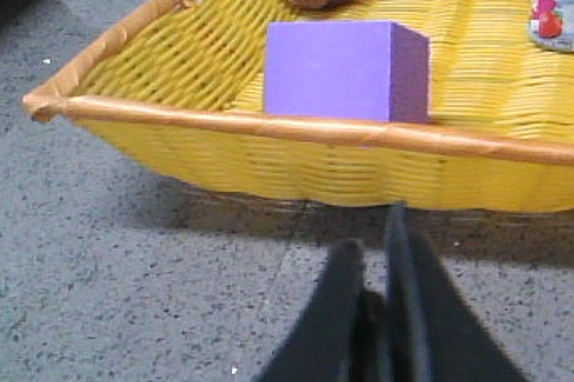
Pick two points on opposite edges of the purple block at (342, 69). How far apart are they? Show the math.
Physical span ≈ 7.9 cm
Edge pixels: (264, 68), (429, 72)
Span in the image = √((429 − 264)² + (72 − 68)²) = 165 px
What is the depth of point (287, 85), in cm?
35.2
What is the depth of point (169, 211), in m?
0.40
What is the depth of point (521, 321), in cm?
32.7
